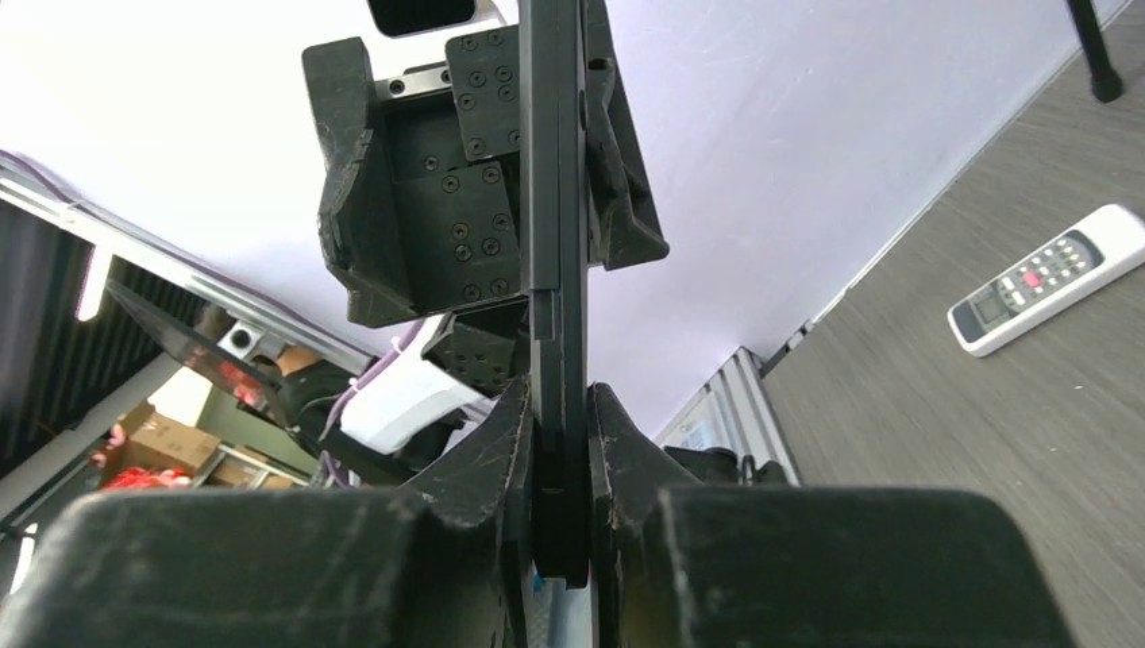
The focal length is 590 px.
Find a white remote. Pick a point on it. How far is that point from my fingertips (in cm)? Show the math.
Where the fingertips would meet: pixel (563, 392), depth ~ 14.9 cm
White remote: pixel (1095, 253), depth ~ 40.1 cm
Ahead = object depth - fingertip depth = 40.1 - 14.9 = 25.2 cm
Right of the fingertips ~ 36.4 cm
Down from the fingertips ~ -6.8 cm
Straight-line distance = sqrt(ahead**2 + right**2 + down**2) = sqrt(25.2**2 + 36.4**2 + (-6.8)**2) = 44.8 cm
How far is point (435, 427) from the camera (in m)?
0.52
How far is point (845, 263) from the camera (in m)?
0.72
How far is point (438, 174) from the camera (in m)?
0.21
